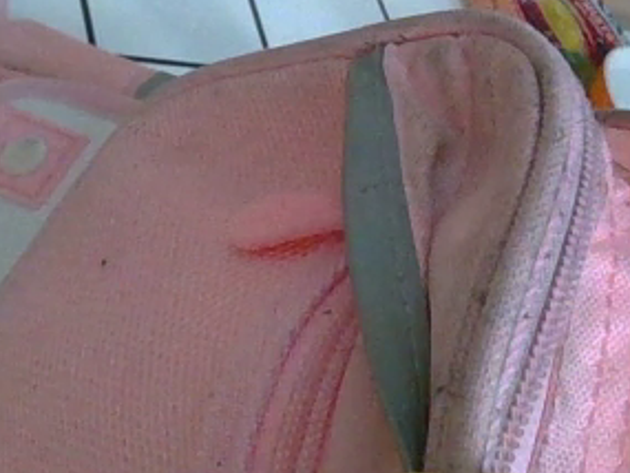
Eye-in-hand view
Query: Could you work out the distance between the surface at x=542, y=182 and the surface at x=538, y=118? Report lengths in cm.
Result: 1.4 centimetres
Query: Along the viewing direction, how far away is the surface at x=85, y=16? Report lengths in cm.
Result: 45.8 centimetres
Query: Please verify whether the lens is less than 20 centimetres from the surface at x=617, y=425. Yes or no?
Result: yes
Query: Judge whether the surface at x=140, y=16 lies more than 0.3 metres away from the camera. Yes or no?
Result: yes
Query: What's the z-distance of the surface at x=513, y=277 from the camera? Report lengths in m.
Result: 0.102 metres
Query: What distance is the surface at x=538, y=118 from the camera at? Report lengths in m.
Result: 0.121 metres
